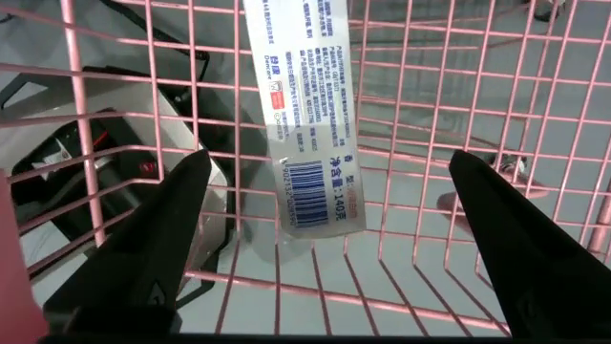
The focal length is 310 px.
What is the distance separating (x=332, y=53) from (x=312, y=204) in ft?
0.22

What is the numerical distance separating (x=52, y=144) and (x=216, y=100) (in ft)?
1.17

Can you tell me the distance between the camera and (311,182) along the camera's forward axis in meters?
0.14

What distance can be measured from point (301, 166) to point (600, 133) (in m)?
0.93

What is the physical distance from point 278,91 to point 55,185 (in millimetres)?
738

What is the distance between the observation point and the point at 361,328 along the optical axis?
0.95 meters

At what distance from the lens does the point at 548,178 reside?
777 mm

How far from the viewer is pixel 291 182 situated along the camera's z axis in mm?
141

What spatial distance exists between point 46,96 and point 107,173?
0.18 metres

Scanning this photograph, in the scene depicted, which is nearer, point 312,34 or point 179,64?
point 312,34

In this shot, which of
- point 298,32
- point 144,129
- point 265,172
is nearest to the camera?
point 298,32

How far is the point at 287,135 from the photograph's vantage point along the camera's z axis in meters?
0.14

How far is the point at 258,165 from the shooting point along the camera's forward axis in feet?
2.73

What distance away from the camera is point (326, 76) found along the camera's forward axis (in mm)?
129

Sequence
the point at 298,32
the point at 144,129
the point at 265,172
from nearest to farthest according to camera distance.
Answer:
the point at 298,32 → the point at 144,129 → the point at 265,172

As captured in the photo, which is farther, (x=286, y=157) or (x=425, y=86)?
(x=425, y=86)

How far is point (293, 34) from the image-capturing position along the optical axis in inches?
4.88

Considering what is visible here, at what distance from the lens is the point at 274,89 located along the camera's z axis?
130mm

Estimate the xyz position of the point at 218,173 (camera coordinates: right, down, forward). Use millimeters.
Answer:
(-166, -2, 602)

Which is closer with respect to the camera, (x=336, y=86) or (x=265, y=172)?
(x=336, y=86)

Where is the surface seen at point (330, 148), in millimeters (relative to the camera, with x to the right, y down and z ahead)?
(12, -11, 137)

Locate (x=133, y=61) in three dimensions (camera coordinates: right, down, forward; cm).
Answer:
(-39.8, -26.3, 71.8)

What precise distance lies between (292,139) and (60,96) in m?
0.67
